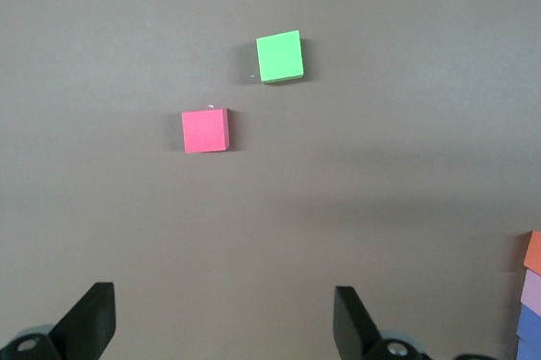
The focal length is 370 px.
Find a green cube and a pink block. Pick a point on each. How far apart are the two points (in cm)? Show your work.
Green cube: at (280, 63), depth ~ 51.6 cm
Pink block: at (205, 126), depth ~ 53.7 cm
Difference across the image ~ 13.7 cm
Depth difference = 53.7 - 51.6 = 2.1 cm
Distance = sqrt(difference across the image**2 + depth difference**2) = sqrt(13.7**2 + 2.1**2) = 13.9 cm
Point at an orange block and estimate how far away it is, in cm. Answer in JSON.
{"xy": [539, 256], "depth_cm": 57.4}
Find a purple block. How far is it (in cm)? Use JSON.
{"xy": [535, 330], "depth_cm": 57.9}
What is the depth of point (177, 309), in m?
0.651
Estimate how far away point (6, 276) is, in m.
0.658
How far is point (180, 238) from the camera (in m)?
0.629
